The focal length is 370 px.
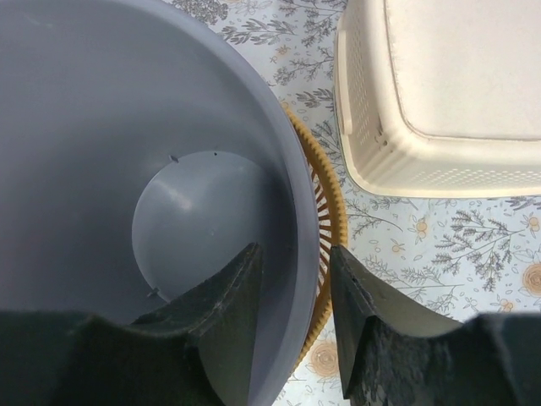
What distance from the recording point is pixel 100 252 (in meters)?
0.37

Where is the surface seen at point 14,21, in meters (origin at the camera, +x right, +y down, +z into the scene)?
(-0.129, -0.092, 0.194)

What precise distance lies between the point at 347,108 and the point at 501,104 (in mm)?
168

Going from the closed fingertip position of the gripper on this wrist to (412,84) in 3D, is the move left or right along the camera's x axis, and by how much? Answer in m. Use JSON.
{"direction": "right", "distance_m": 0.095}

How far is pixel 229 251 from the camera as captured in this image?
430mm

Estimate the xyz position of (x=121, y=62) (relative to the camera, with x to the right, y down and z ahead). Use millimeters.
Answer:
(-89, -84, 226)

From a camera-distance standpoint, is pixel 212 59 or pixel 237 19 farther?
pixel 237 19

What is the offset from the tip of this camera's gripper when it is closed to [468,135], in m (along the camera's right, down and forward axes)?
(0.135, -0.069, 0.108)

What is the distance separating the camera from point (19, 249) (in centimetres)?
28.0

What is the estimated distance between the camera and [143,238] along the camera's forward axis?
434 millimetres

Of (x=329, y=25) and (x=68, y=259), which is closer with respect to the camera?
(x=68, y=259)

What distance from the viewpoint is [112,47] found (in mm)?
212

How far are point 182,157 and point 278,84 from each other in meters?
0.16

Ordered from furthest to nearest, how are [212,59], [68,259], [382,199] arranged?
1. [382,199]
2. [68,259]
3. [212,59]

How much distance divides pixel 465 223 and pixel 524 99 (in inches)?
8.60

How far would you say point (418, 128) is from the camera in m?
0.26

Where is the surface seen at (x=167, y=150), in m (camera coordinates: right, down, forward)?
(-0.109, -0.057, 0.402)

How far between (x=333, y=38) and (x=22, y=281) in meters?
0.43

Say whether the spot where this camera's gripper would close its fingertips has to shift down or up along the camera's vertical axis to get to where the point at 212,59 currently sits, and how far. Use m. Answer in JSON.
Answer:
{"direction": "up", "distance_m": 0.088}

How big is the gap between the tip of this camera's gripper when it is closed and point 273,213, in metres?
0.27

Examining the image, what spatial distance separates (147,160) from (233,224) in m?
0.12

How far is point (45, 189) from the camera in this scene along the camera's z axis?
0.29m

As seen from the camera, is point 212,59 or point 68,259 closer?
point 212,59

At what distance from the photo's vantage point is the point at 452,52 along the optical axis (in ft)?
0.86

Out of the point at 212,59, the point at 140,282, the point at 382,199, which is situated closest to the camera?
the point at 212,59

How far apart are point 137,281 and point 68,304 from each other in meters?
0.10

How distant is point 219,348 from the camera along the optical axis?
0.07m
